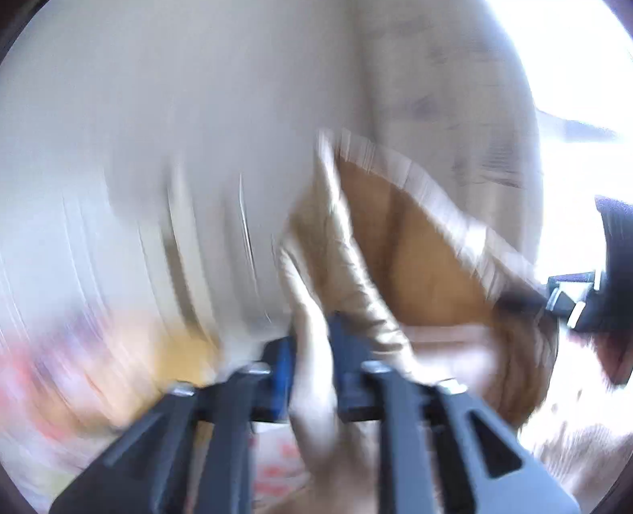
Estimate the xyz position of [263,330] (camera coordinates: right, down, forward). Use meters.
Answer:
(-0.146, 0.202, 0.649)

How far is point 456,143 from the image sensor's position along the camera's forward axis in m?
0.568

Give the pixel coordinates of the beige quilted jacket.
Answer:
(355,252)

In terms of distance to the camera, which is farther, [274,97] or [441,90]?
[274,97]

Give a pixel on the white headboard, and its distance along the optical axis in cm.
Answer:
(154, 220), 71.1 cm

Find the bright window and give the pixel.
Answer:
(588, 75)

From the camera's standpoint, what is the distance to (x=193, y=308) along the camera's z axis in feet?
2.488

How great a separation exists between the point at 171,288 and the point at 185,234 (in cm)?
21.2

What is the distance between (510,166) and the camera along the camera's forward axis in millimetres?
421

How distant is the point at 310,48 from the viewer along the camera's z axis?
27.91 inches

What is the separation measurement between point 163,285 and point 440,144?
3.407ft

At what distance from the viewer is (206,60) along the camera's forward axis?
616 millimetres

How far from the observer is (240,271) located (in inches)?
33.47

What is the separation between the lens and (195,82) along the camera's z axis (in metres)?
0.633

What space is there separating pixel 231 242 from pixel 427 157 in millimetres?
702

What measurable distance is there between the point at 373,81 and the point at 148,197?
38.05 inches

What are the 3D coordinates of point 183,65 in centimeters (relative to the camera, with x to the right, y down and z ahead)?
(-47.7, -69.4, 59.3)

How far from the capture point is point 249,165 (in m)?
0.785

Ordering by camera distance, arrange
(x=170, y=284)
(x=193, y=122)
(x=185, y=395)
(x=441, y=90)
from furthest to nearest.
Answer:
(x=170, y=284) > (x=193, y=122) > (x=441, y=90) > (x=185, y=395)

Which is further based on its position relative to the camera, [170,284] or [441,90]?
[170,284]
